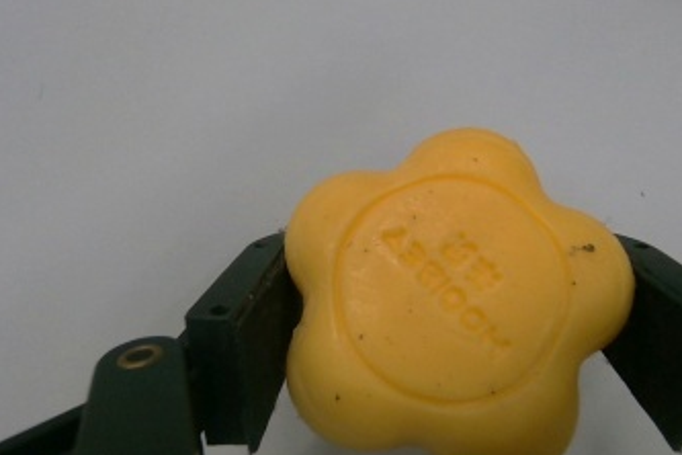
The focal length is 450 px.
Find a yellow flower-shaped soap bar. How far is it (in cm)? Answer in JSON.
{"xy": [465, 281], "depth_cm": 7.1}
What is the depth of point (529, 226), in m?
0.073
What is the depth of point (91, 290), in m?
0.135
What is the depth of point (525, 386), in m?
0.069
